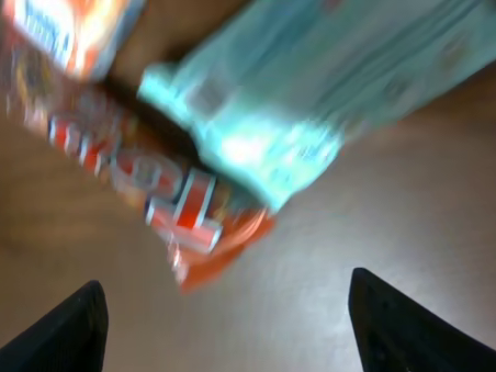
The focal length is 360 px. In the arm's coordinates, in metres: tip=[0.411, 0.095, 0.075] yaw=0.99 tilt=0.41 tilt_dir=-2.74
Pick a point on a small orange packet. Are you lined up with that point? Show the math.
Small orange packet: at (203, 214)
Going straight down, the gripper lands at: (276, 218)
Offset right in the picture ≈ -0.026 m
Offset up in the picture ≈ 0.007 m
Picture right, in the arm's axes = (cos(yaw), sin(yaw)) = (cos(0.99), sin(0.99)) = (0.549, 0.836)
Picture up, in the arm's axes = (-sin(yaw), cos(yaw)) = (-0.836, 0.549)
Move = offset right × picture right + offset up × picture up = -0.026 × (0.549, 0.836) + 0.007 × (-0.836, 0.549) = (-0.020, -0.018) m
New position = tip + move = (0.411, 0.095) + (-0.020, -0.018) = (0.391, 0.077) m
Distance to move = √((-0.020)² + (-0.018)²) = 0.027 m
Lined up (within 0.02 m)? 0.027 ≥ 0.02, so no
